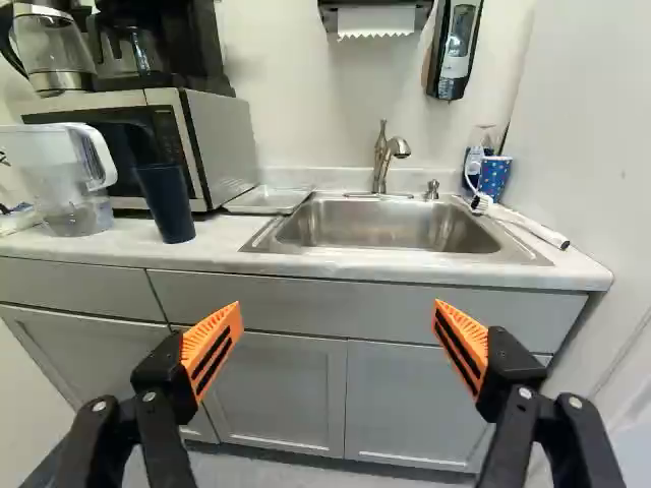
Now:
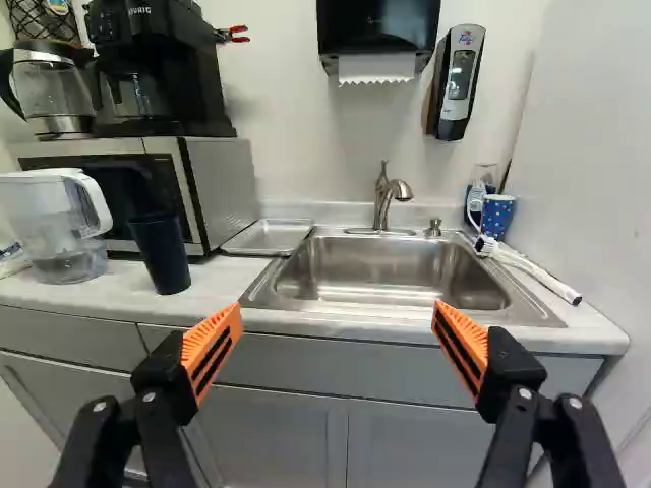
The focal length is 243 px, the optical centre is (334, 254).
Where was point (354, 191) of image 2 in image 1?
[353, 156]
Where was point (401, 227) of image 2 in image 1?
[400, 191]
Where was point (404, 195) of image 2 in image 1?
[402, 151]
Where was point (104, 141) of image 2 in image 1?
[105, 95]
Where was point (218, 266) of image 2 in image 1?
[220, 222]
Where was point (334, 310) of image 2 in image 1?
[334, 254]
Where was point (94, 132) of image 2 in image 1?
[94, 89]
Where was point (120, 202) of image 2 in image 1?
[123, 157]
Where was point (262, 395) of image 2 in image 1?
[267, 339]
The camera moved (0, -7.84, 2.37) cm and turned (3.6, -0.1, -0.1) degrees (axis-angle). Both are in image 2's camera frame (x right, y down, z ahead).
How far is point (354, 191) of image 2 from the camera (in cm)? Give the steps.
Match in image 1: (353, 156)
Lens distortion: small
Without the rotation = (353, 156) rotated by (-3.6, 0.1, 0.1) degrees = (353, 173)
Shift in y = 173 - 191 = -18 px
Pixels from centre = 173 - 254 = -81 px
Depth = (focal length · move down - pixels from centre · move ahead) / shift = (243 · (-7.84) - (-81) · 2.37) / (-18) = (-1905.12 - (-191.97)) / (-18) = -1713.15 / (-18) = 95.2 cm
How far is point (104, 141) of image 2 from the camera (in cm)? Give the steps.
Match in image 1: (105, 95)
Lens distortion: too large to triangulate
Depth ≈ 53.9 cm
